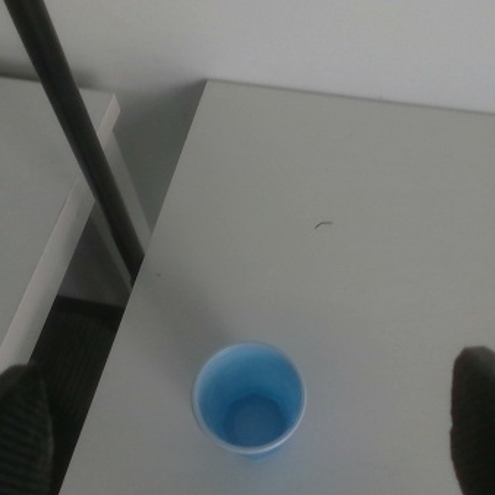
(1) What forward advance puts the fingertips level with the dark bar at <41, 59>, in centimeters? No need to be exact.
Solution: 32
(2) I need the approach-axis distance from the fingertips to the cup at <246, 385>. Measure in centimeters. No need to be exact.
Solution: 31
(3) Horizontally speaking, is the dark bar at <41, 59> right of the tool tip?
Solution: No.
